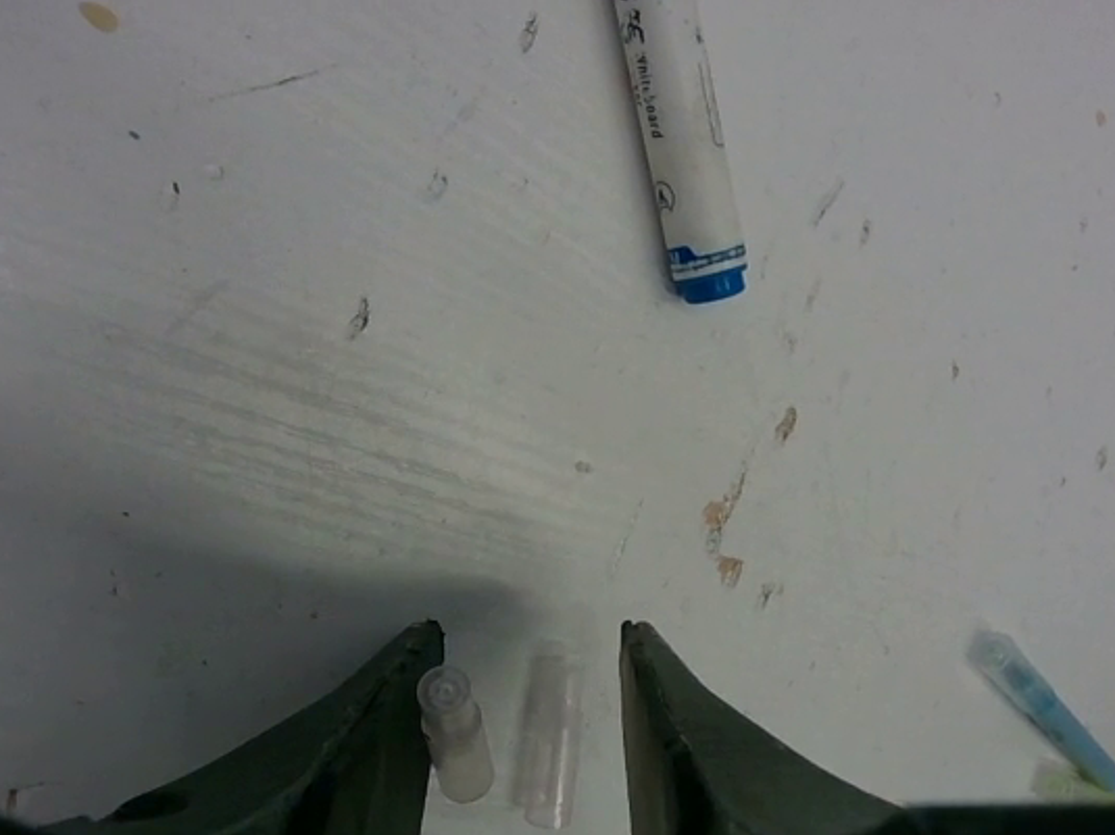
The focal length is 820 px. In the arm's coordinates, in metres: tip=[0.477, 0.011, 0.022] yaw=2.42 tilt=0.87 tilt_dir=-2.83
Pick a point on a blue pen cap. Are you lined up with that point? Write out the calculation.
Blue pen cap: pixel (726, 284)
Spot straight below the gripper: (503, 615)
Error right in the picture ≈ 0.044 m
Error up in the picture ≈ 0.065 m
Picture right, in the arm's axes = (cos(yaw), sin(yaw)) = (cos(2.42), sin(2.42)) = (-0.751, 0.661)
Picture up, in the arm's axes = (-sin(yaw), cos(yaw)) = (-0.661, -0.751)
Move = error right * picture right + error up * picture up = 0.044 * (-0.751, 0.661) + 0.065 * (-0.661, -0.751) = (-0.076, -0.020) m
New position = tip + move = (0.477, 0.011) + (-0.076, -0.020) = (0.401, -0.009) m
Distance to move = sqrt((-0.076)^2 + (-0.020)^2) = 0.079 m
Lined up (within 0.02 m)? 0.079 >= 0.02, so no
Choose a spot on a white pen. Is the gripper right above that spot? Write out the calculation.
White pen: pixel (661, 67)
Spot straight below the gripper: (503, 615)
Error right in the picture ≈ 0.028 m
Error up in the picture ≈ 0.104 m
Picture right, in the arm's axes = (cos(yaw), sin(yaw)) = (cos(2.42), sin(2.42)) = (-0.751, 0.661)
Picture up, in the arm's axes = (-sin(yaw), cos(yaw)) = (-0.661, -0.751)
Move = error right * picture right + error up * picture up = 0.028 * (-0.751, 0.661) + 0.104 * (-0.661, -0.751) = (-0.090, -0.060) m
New position = tip + move = (0.477, 0.011) + (-0.090, -0.060) = (0.387, -0.049) m
Distance to move = sqrt((-0.090)^2 + (-0.060)^2) = 0.108 m
Lined up (within 0.02 m)? 0.108 >= 0.02, so no
